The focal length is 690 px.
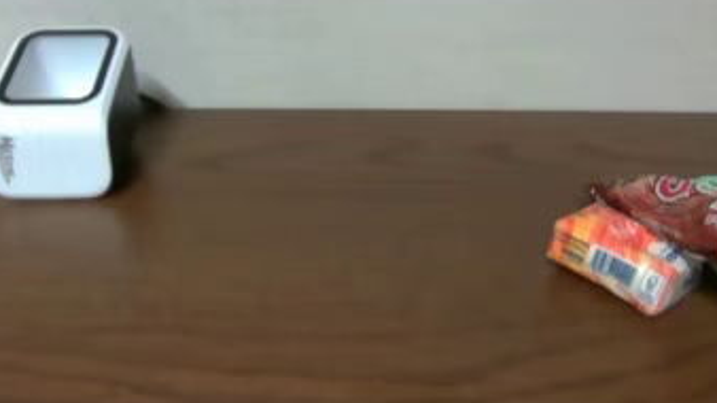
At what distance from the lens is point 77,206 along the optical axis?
1.582 feet

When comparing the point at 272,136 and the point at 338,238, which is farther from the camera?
the point at 272,136

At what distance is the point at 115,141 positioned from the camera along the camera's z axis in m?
0.493

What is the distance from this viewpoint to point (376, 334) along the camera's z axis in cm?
36.6

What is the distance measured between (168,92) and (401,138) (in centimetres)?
21.8

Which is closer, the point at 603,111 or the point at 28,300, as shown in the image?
the point at 28,300

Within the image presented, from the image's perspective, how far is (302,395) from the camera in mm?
328

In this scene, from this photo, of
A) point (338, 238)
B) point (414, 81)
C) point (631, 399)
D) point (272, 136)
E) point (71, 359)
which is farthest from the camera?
point (414, 81)

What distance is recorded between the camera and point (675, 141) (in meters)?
0.567

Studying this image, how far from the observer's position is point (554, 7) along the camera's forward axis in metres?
0.578

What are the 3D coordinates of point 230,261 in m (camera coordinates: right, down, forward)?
(-0.078, 0.037, 0.424)

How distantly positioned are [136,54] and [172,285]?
0.285m

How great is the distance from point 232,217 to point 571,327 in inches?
9.13

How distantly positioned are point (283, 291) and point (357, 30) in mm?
280

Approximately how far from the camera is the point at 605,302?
0.385m

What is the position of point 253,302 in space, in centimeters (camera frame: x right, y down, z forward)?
(-5.9, 5.7, 38.9)

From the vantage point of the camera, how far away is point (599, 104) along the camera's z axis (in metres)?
0.619

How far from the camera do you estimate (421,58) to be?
0.603m

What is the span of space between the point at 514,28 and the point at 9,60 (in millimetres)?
397

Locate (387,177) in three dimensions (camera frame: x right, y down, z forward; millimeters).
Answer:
(22, -18, 516)

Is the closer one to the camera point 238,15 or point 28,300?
point 28,300

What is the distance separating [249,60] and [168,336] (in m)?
0.310

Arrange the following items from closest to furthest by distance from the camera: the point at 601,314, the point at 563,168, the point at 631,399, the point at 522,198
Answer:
the point at 631,399 → the point at 601,314 → the point at 522,198 → the point at 563,168
